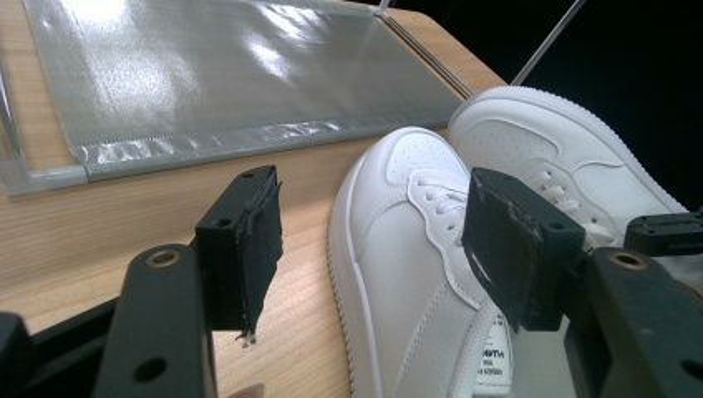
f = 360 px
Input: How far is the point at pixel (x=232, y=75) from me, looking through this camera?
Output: The distance between the lens and the point at pixel (x=232, y=75) is 325 mm.
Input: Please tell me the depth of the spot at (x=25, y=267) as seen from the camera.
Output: From the lens, the spot at (x=25, y=267) is about 170 mm away.
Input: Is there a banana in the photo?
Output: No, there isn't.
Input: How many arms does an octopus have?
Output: Eight arms
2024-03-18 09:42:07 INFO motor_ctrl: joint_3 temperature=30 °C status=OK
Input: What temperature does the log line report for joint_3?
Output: The log line reports a temperature of 30 °C for joint_3.
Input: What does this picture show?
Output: A black gripper is reaching toward a pair of white lace-up shoes, beside a rack with a shiny grey-green sheet on a light wood surface.
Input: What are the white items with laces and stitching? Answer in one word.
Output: Shoes
